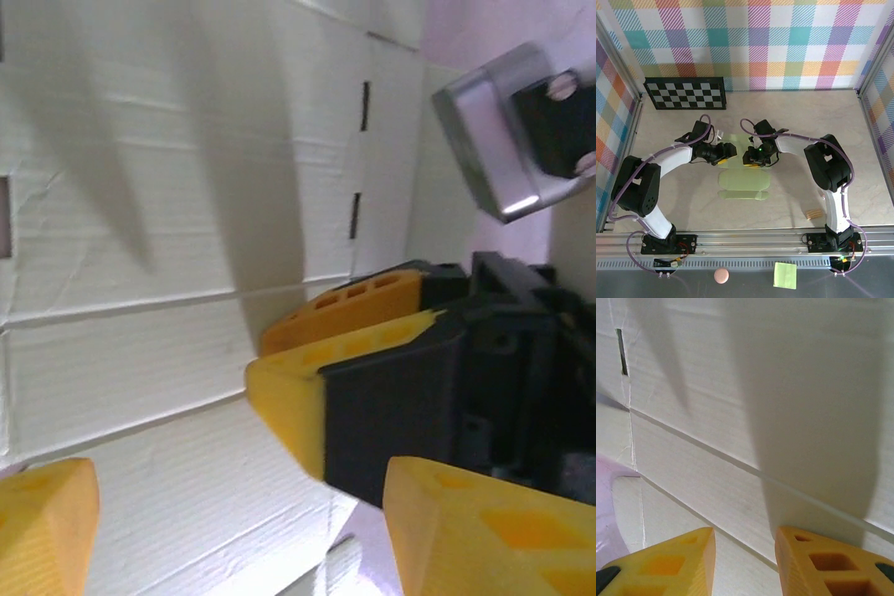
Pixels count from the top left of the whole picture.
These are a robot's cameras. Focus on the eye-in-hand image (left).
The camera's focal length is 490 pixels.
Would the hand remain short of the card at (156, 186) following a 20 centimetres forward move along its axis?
no

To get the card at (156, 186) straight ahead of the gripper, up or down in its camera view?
up

